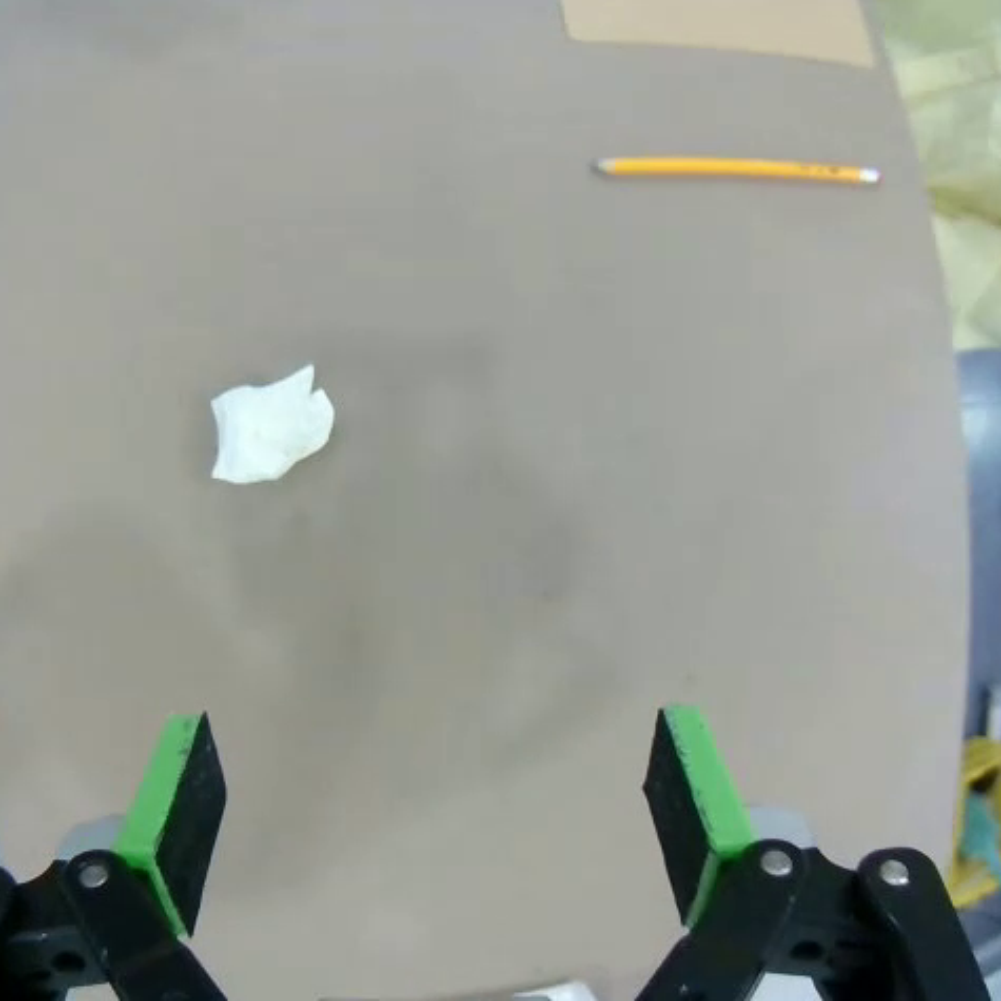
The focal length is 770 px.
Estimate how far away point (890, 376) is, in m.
0.384
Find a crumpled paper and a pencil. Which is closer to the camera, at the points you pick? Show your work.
Crumpled paper: at (270, 428), depth ≈ 32.2 cm
Pencil: at (738, 169), depth ≈ 35.9 cm
Depths: 32.2 < 35.9
Closer: crumpled paper
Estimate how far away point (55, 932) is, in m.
0.082
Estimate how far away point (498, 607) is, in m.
0.369
